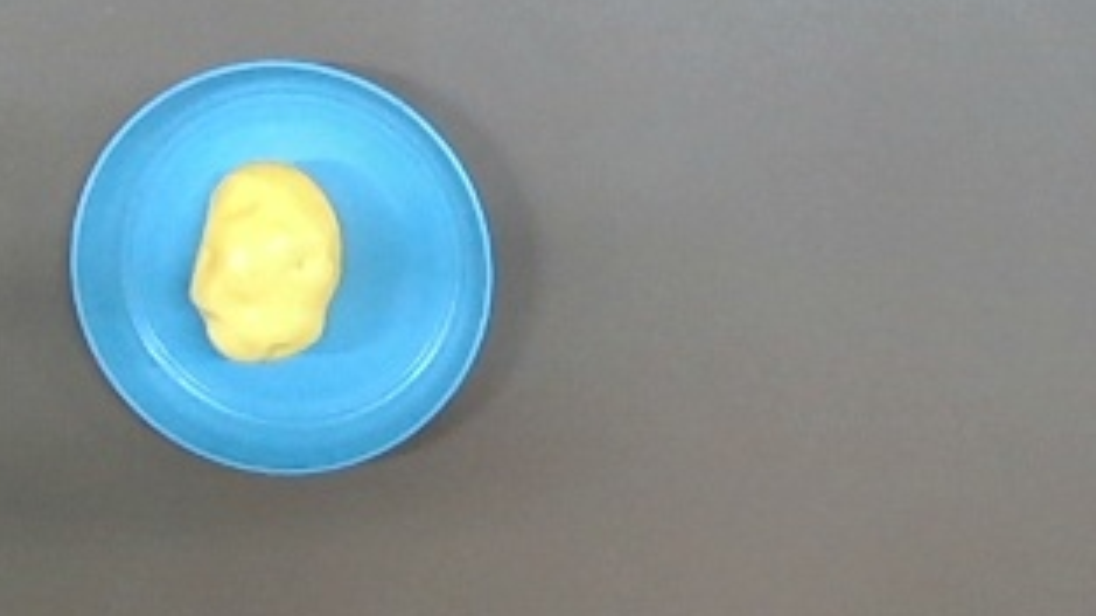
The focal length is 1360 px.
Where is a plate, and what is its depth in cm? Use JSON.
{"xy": [152, 330], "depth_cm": 66.1}
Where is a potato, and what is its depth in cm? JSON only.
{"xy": [271, 264], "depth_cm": 60.1}
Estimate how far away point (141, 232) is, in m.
0.651
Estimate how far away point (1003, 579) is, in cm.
70.1
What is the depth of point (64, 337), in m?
0.672
